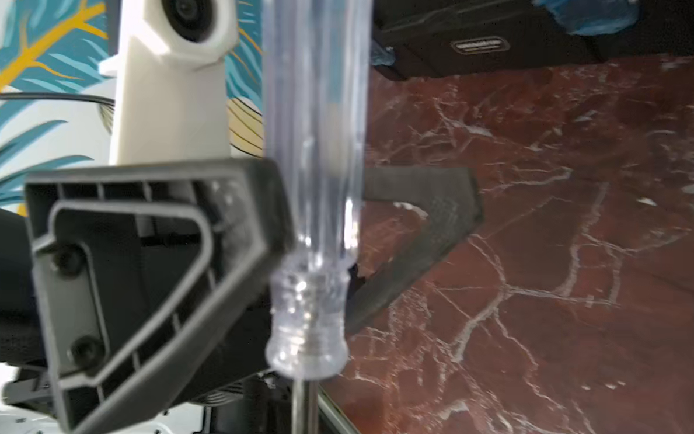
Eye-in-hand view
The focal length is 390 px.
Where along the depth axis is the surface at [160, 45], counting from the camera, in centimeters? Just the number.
12.2
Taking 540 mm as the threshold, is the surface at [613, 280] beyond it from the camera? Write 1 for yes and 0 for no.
0
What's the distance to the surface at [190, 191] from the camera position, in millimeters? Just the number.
72
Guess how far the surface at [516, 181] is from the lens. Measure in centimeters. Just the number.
40.5
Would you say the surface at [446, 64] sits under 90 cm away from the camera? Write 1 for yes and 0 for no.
1
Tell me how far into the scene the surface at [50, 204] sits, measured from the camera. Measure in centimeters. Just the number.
9.1
